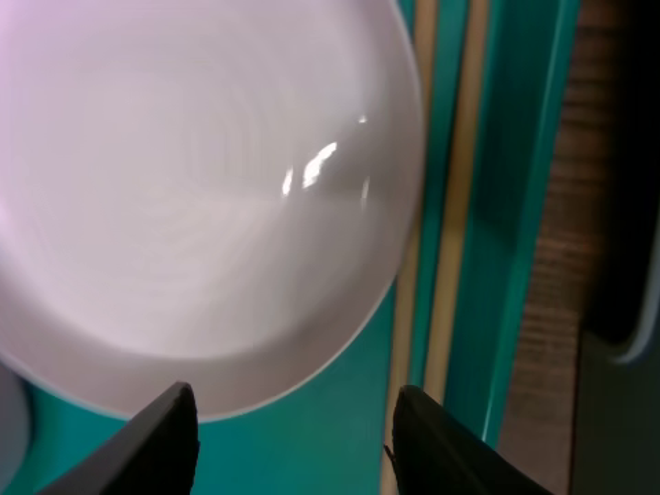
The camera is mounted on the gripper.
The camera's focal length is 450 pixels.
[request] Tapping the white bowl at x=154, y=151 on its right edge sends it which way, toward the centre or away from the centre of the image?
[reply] away from the centre
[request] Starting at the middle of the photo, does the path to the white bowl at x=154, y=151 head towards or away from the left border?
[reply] towards
